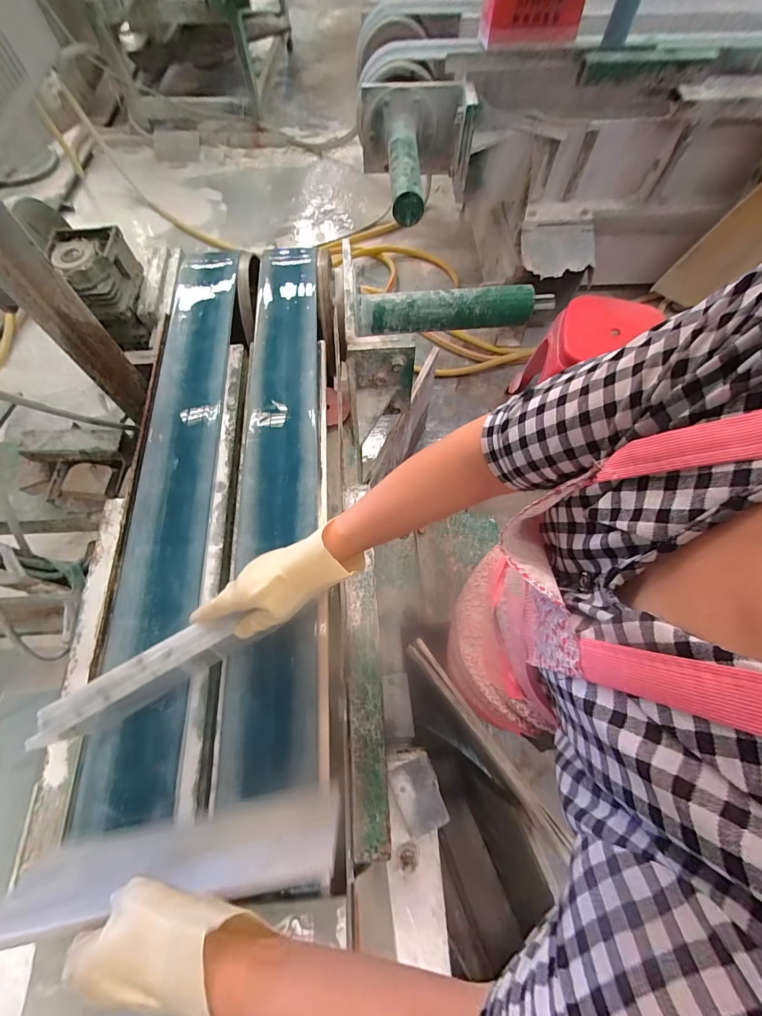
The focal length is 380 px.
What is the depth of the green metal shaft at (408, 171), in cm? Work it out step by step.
Endpoints: (401, 126), (410, 227)
Real span ≈ 29.2 cm
Apparent span = √((410 − 401)² + (227 − 126)²) = 101 px
Distance = focal length × real span / apparent span = 380 × 29.2 / 101 = 109.9 cm
